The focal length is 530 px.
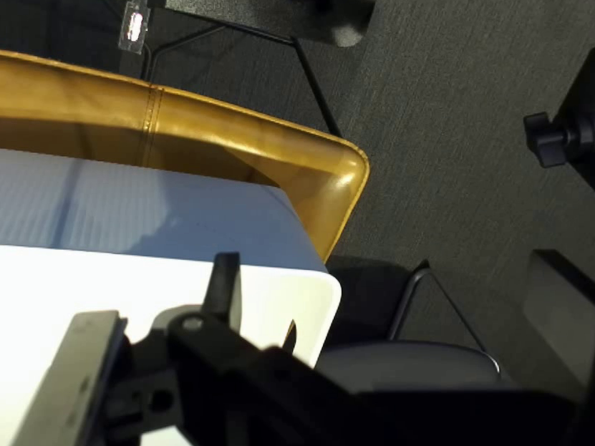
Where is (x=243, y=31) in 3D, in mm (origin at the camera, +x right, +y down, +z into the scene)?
(-129, -455, 1240)

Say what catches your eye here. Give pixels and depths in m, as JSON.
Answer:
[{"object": "bin", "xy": [70, 202], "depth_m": 0.397}]

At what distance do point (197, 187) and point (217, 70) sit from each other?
0.877m

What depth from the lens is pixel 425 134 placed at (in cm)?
147.4

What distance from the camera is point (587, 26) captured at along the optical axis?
140.5cm

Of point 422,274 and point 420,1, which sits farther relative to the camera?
point 422,274

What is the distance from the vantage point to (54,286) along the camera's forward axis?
537 mm

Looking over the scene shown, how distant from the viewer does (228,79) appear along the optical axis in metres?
1.292

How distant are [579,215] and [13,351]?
1.696 meters

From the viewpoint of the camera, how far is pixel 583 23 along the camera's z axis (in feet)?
4.588

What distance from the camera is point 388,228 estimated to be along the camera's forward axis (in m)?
1.612

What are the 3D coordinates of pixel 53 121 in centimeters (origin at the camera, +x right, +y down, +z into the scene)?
(-21.7, -9.1, 46.4)

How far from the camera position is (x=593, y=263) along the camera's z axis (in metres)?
1.837

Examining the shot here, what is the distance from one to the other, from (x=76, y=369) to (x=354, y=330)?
173.8 cm

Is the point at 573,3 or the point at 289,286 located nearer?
the point at 289,286

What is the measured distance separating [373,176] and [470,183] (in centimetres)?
30.9

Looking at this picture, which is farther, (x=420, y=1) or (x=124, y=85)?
(x=420, y=1)

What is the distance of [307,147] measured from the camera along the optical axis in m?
0.525
